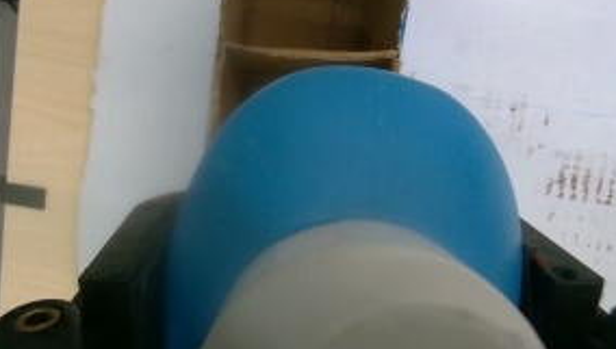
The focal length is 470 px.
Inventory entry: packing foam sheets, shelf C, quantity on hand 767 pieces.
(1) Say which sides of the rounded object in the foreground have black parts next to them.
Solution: Left and right
(2) Compute the depth of pixel x=31, y=230 in camera coordinates. Report lengths in cm.
Solution: about 44.0 centimeters
(3) how about pixel x=439, y=48, is it farther than 22 centimeters from the camera
Solution: yes
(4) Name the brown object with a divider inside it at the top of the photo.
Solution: A cardboard box
(5) what depth is pixel x=48, y=157 at
Report lengths in cm.
Solution: about 43.4 centimeters
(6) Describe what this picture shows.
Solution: A smooth, rounded blue object with a pale, rounded piece in front of it sits between black gripper parts, with an open cardboard box behind it on a white surface.
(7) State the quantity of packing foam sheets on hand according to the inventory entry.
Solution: There are 767 pieces on hand.
(8) Where along the depth axis is the box @ x=313, y=1, counting from the camera in cm?
Solution: about 40.9 centimeters
